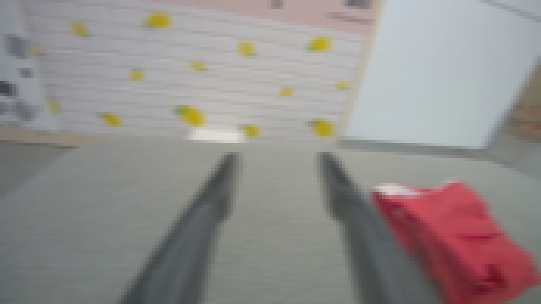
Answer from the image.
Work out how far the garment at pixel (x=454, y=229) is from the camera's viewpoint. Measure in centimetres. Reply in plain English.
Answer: Looks like 23.0 cm.
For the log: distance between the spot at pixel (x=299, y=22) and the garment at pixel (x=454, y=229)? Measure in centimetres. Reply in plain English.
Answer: It's about 77.9 cm.
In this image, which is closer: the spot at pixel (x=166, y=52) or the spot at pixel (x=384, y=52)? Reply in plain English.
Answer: The spot at pixel (x=166, y=52) is closer.
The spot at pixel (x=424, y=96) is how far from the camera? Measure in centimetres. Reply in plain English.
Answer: It's about 112.6 cm away.
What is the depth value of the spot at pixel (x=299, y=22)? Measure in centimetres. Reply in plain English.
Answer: Somewhere near 76.8 cm.
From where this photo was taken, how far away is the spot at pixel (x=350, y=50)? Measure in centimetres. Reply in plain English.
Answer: Roughly 82.6 cm from the viewpoint.
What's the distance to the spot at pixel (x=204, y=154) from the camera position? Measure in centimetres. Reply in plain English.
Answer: Approximately 38.9 cm.
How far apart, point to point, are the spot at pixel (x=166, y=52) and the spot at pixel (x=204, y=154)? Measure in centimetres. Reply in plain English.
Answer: roughly 59.7 cm
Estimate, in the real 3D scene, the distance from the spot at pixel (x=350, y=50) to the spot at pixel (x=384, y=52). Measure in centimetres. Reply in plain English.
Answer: About 30.1 cm.
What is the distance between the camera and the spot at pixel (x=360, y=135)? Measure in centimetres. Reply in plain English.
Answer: The depth is 122.0 cm.
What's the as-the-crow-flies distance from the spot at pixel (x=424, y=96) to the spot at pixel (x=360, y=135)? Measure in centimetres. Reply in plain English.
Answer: Around 40.0 cm.
